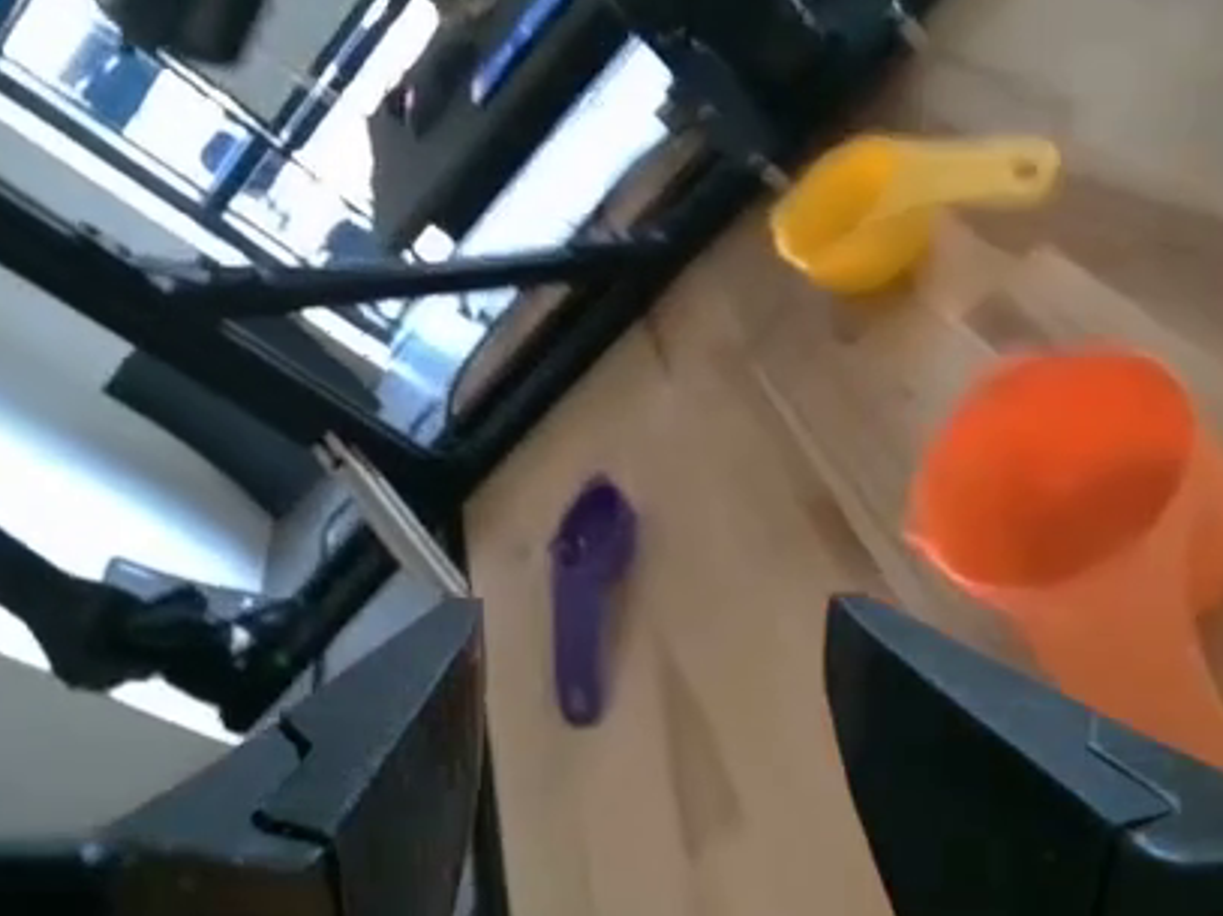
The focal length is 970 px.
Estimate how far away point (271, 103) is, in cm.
337.4
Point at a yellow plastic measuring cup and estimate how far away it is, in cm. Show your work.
Location: (851, 220)
Opposite edges: (785, 258), (1001, 139)
Size in pixels = √((1001 - 785)² + (258 - 139)²) = 247 px
True size ≈ 10.6 cm
Distance = focal length · true size / size in pixels = 970 · 10.6 / 247 = 41.6 cm
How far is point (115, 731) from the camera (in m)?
2.768
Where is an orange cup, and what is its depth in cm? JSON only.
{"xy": [1080, 506], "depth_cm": 31.0}
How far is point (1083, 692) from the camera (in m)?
0.246
